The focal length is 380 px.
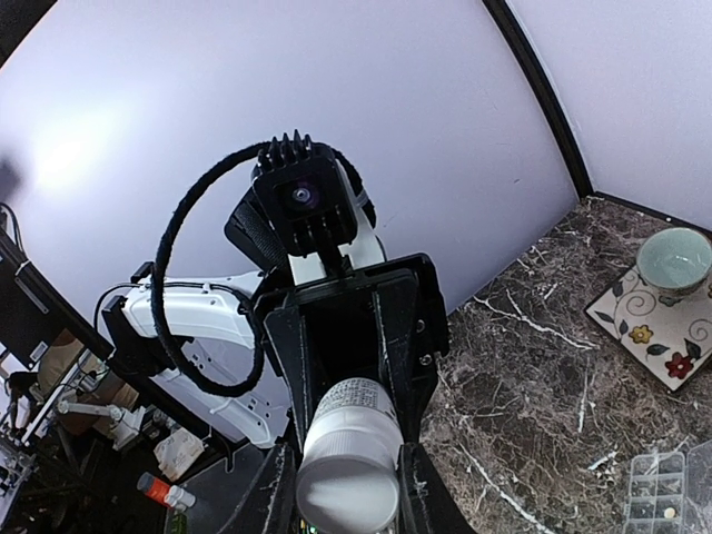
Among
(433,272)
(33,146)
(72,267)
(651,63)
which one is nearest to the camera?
(433,272)

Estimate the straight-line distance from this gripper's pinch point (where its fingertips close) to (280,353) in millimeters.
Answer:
81

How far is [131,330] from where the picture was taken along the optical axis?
15.41 inches

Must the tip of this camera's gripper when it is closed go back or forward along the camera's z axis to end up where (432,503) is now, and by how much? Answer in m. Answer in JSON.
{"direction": "back", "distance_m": 0.029}

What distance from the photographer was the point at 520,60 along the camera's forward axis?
618 mm

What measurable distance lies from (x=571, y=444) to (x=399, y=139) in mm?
547

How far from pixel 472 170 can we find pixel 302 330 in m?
0.62

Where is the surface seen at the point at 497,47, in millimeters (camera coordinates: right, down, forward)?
(292, -423, 609)

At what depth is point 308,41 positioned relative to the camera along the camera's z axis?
1.808 feet

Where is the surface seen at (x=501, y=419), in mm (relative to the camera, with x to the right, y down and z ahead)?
(220, 215, 481)

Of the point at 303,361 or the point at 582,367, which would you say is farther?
the point at 582,367

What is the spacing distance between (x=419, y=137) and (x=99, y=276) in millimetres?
644

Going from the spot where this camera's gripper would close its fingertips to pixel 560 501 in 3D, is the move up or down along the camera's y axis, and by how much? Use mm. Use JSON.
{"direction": "down", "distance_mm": 221}

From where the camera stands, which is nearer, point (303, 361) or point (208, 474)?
point (303, 361)

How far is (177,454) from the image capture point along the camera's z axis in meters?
0.84

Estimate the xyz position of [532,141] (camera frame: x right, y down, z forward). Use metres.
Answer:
(0.382, -0.258, 0.689)

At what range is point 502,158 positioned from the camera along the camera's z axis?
690 millimetres

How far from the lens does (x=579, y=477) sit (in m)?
0.35

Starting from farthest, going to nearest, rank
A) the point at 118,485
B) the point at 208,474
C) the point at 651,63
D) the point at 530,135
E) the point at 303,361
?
the point at 118,485 > the point at 208,474 > the point at 530,135 > the point at 651,63 > the point at 303,361

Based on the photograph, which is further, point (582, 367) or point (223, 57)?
point (223, 57)

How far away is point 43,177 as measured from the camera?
0.53m

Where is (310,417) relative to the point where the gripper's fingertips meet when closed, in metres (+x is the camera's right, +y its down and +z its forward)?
(-0.014, 0.006, 0.045)

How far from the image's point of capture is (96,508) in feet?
7.86

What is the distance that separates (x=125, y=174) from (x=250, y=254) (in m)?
0.43

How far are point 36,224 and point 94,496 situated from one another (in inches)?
129.24

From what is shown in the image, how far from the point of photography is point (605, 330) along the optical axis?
0.45m

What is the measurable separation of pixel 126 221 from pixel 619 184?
945 mm
